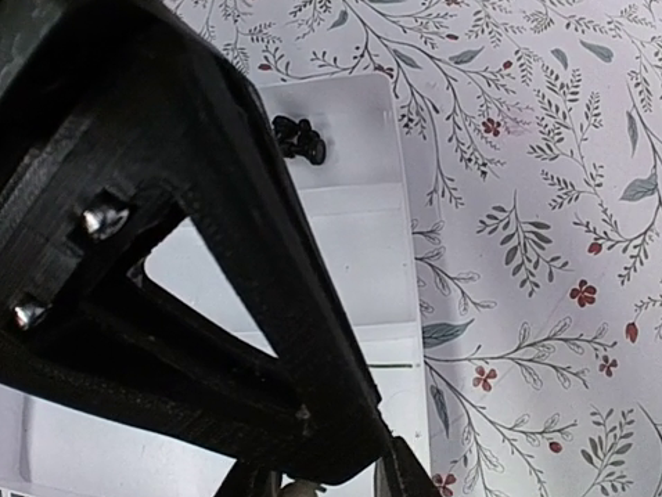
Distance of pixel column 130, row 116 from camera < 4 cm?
nope
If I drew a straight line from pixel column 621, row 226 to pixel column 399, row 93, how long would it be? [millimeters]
179 mm
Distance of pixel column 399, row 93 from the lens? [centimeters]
32.4 cm
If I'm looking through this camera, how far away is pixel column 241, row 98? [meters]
0.072 m
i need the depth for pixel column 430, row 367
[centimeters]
25.2 cm
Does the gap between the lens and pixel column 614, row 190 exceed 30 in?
nope
